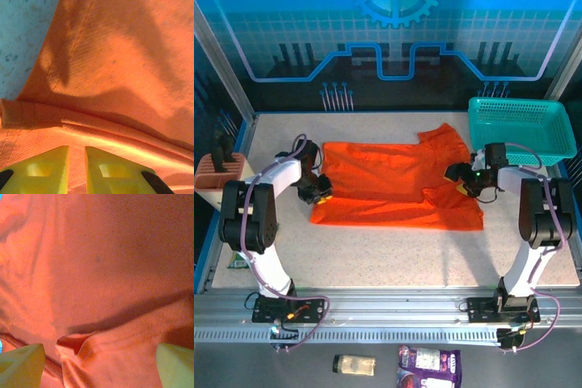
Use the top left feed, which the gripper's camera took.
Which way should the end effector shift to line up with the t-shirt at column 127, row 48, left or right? right
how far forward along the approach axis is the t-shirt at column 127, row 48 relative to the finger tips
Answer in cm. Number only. 3.3
